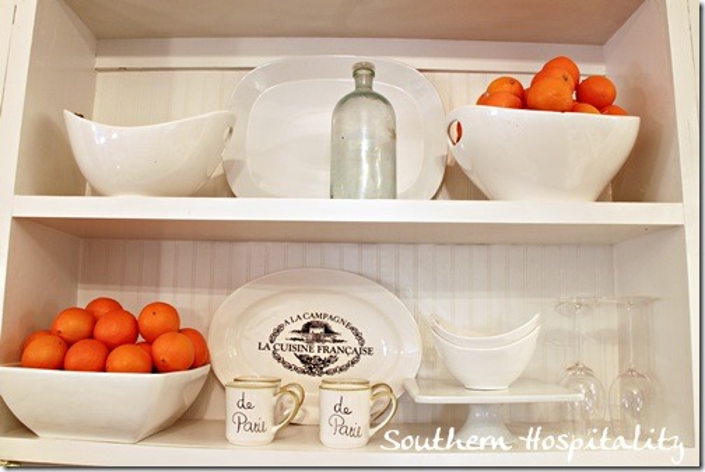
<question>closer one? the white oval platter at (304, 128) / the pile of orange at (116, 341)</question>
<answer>pile of orange</answer>
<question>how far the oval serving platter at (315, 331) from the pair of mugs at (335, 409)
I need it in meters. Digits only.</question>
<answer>0.257</answer>
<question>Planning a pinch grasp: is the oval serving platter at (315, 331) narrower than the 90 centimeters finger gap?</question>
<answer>yes</answer>
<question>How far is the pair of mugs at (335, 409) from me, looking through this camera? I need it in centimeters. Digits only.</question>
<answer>156.0</answer>
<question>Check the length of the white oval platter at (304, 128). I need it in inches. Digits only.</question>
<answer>16.0</answer>
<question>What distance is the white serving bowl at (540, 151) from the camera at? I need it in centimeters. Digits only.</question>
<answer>156.8</answer>
